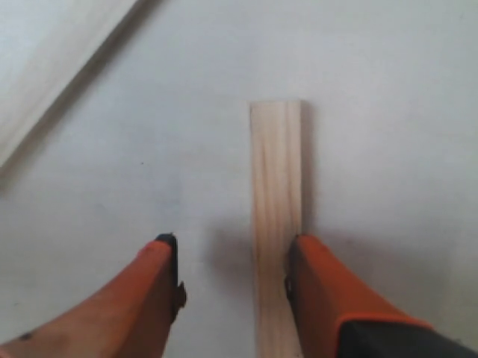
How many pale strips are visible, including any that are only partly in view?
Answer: Two strips.
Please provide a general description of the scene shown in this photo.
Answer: Pale, wood-like strips lie on a plain, light grey surface, one of them running upright near the centre and some material cut off at the upper left. Orange and black gripper fingers reach in from the bottom edge, on either side of the central strip. The image is somewhat blurred.
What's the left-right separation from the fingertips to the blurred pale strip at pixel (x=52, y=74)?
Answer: 65 millimeters left
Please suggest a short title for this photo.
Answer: Gripper Reaching for a Wooden Strip
